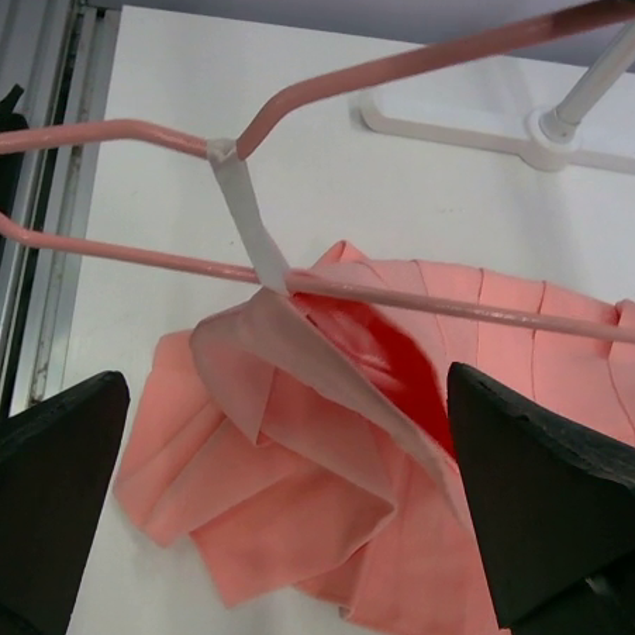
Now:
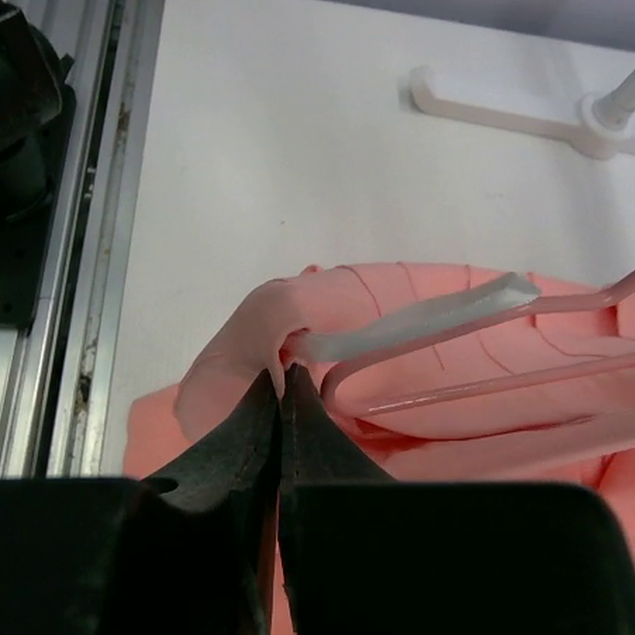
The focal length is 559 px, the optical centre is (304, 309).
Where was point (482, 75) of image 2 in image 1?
[433, 92]
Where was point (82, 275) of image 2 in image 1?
[33, 299]
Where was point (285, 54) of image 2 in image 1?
[237, 77]
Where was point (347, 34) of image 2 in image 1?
[299, 57]
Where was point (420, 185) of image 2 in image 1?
[370, 201]
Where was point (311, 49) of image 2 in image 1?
[264, 73]
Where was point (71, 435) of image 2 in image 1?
hidden
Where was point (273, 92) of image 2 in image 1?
[225, 115]
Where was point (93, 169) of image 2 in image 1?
[46, 196]
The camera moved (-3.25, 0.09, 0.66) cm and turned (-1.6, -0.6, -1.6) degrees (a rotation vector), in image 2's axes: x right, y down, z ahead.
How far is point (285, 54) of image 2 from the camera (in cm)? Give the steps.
In image 1: (237, 77)
Lens distortion: small
Corrected for the turn = (237, 77) rotated by (1.6, 0.6, 1.6) degrees = (249, 57)
Disparity in x = 249 − 285 = -36 px
Pixels from centre = 249 − 304 = -55 px
Depth = (focal length × move right − pixels from centre × move ahead) ÷ disparity = (559 × (-3.25) − (-55) × 0.66) ÷ (-36) = (-1816.75 − (-36.3)) ÷ (-36) = -1780.45 ÷ (-36) = 49.5 cm
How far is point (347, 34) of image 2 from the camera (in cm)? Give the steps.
In image 1: (299, 57)
Lens distortion: small
Corrected for the turn = (299, 57) rotated by (1.6, 0.6, 1.6) degrees = (312, 38)
Disparity in x = 312 − 347 = -35 px
Pixels from centre = 312 − 304 = 8 px
Depth = (focal length × move right − pixels from centre × move ahead) ÷ disparity = (559 × (-3.25) − 8 × 0.66) ÷ (-35) = (-1816.75 − 5.28) ÷ (-35) = -1822.03 ÷ (-35) = 52.1 cm
